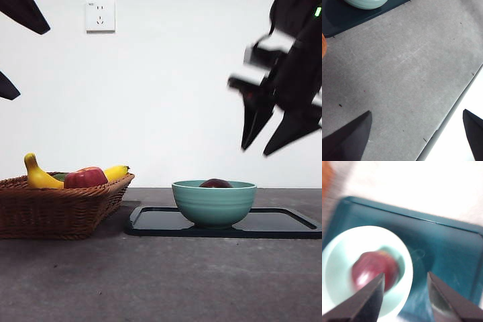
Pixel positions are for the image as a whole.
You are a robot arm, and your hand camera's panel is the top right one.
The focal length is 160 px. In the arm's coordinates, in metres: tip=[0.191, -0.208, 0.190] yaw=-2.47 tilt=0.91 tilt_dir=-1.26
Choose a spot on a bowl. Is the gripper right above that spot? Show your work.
Bowl: pixel (358, 0)
Spot straight below the gripper: (374, 138)
Gap right in the image ≈ -0.067 m
Gap up in the image ≈ 0.224 m
Image right, in the arm's axes = (cos(yaw), sin(yaw)) = (cos(-2.47), sin(-2.47)) = (-0.783, -0.622)
Image up, in the arm's axes = (-sin(yaw), cos(yaw)) = (0.622, -0.783)
Move = gap right · image right + gap up · image up = -0.067 · (-0.783, -0.622) + 0.224 · (0.622, -0.783) = (0.192, -0.134) m
Goal = tip + move = (0.191, -0.208) + (0.192, -0.134) = (0.383, -0.342) m
Distance to move = √(0.192² + (-0.134)²) = 0.234 m
Lined up (within 0.02 m)? 0.234 ≥ 0.02, so no
